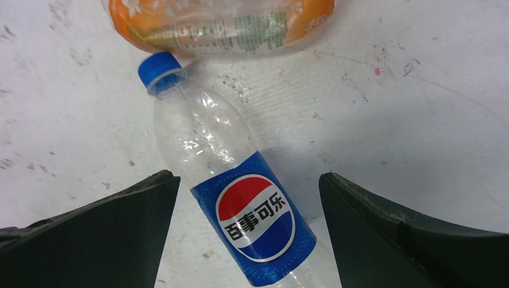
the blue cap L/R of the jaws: left
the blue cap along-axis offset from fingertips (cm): 7.7
